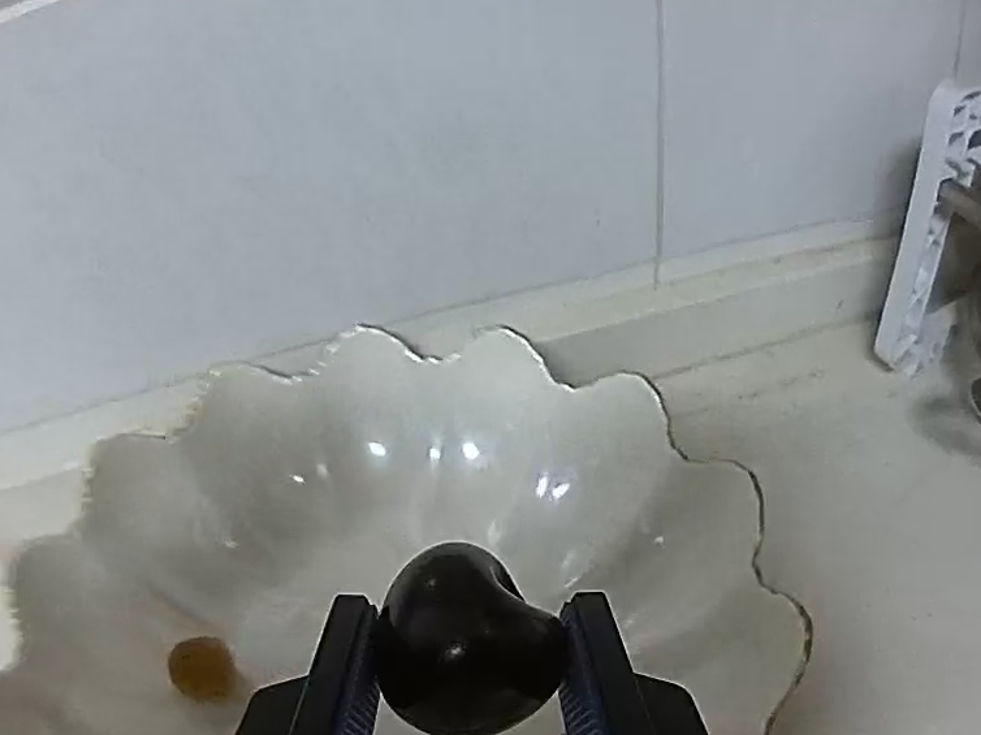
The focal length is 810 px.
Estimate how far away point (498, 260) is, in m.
0.36
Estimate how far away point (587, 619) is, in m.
0.11
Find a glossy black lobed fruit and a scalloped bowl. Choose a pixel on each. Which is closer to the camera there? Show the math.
Glossy black lobed fruit: pixel (459, 654), depth ≈ 10.8 cm
Scalloped bowl: pixel (294, 491), depth ≈ 34.7 cm
Comparison: 10.8 < 34.7
Closer: glossy black lobed fruit
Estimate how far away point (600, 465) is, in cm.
31.6
